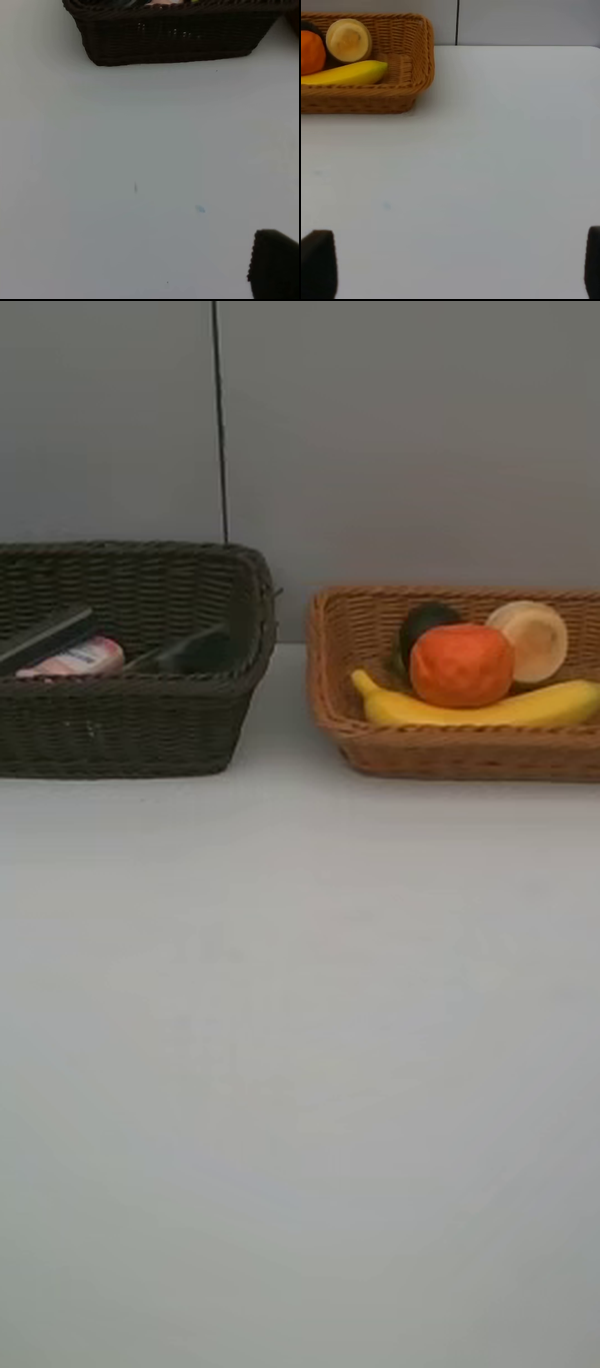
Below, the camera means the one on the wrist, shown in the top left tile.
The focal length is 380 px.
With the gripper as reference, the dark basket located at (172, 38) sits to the right.
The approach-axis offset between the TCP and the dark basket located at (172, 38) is 40.1cm.
